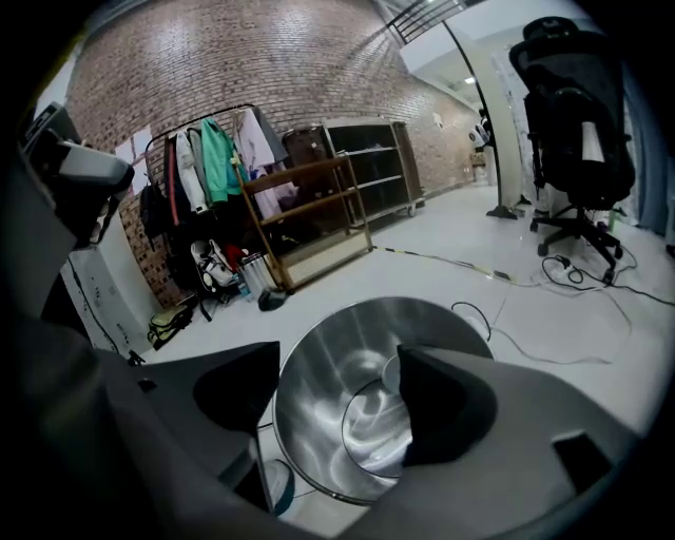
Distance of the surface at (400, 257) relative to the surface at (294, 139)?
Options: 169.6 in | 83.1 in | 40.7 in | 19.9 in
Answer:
40.7 in
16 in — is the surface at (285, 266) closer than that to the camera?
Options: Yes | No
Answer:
No
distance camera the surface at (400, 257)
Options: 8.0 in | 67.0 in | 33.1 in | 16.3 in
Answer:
33.1 in
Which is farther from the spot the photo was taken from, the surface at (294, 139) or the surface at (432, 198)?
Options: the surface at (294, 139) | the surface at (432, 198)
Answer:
the surface at (432, 198)
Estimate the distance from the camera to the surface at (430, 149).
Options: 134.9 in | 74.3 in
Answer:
74.3 in
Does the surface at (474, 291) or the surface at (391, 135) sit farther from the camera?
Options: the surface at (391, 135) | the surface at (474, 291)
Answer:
the surface at (391, 135)
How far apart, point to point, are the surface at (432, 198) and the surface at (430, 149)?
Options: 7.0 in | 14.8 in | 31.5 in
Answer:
31.5 in
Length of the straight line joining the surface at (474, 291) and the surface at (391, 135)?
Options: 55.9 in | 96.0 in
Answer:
55.9 in
